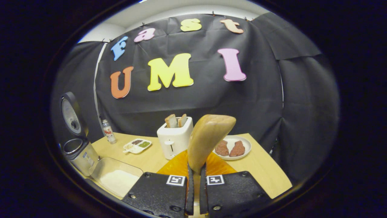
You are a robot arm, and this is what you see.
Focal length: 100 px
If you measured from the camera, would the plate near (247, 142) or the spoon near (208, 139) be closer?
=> The spoon, it seems.
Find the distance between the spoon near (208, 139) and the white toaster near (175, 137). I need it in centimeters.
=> Around 29.4cm.
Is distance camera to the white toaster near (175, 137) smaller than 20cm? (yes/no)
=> no
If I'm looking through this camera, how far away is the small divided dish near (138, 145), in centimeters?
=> Around 48.6cm.
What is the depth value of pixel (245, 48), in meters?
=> Close to 0.540m.
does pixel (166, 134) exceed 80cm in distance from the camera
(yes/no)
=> no
